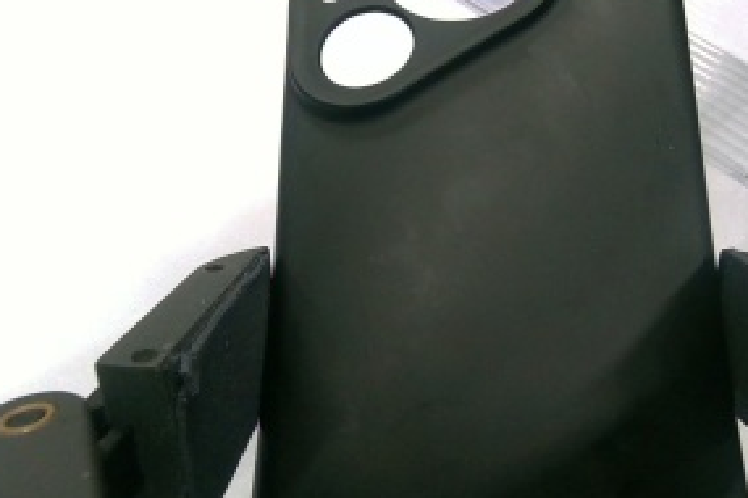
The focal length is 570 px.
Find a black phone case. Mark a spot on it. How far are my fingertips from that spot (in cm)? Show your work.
Where the fingertips would meet: pixel (483, 285), depth ≈ 11.2 cm
Black phone case: pixel (499, 436), depth ≈ 8.1 cm
Forward = object depth − fingertip depth = 8.1 − 11.2 = -3.1 cm
Right of the fingertips ≈ 0.0 cm
Down from the fingertips ≈ 2.1 cm
Distance = √(forward² + right² + down²) = √((-3.1)² + 0.0² + 2.1²) = 3.7 cm
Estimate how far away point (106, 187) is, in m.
0.200
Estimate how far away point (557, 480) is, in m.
0.079
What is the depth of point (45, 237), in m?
0.185
